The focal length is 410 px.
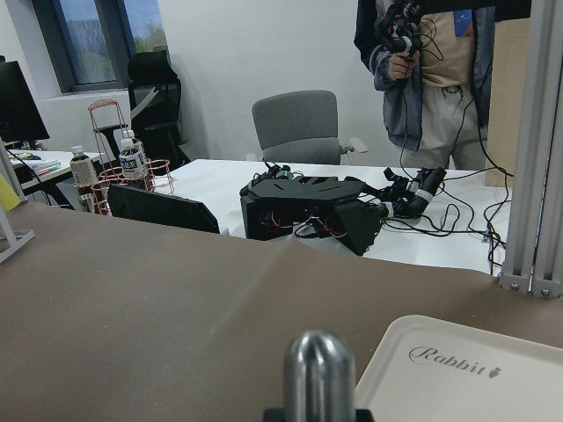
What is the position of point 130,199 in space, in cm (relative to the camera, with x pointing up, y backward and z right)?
(2.5, -96.4, -36.0)

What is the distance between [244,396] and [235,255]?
30.0 cm

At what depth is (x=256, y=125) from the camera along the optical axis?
2123 millimetres

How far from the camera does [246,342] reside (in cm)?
49.3

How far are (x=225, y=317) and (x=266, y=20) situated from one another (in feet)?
7.948

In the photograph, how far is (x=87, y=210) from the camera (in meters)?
1.068

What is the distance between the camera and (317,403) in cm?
11.7

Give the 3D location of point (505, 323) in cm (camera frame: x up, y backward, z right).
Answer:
(-13.0, -46.4, 25.5)

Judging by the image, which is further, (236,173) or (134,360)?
(236,173)

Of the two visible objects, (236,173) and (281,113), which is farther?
(281,113)

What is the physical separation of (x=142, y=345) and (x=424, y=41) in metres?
1.281

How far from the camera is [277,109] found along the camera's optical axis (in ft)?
6.921

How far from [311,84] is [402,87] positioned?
126.4 cm

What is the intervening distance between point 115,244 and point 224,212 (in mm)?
377

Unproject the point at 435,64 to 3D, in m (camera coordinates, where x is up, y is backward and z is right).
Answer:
(0.487, -1.363, 0.514)

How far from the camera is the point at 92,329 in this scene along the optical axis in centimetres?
55.8

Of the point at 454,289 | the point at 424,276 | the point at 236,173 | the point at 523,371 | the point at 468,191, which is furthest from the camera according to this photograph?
the point at 236,173

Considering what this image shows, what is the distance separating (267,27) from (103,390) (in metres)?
2.525

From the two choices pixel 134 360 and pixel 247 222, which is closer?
pixel 134 360

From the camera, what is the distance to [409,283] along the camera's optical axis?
556mm

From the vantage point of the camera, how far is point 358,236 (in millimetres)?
816

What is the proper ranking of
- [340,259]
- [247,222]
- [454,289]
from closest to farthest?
[454,289]
[340,259]
[247,222]

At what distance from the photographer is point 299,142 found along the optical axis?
2.160 m
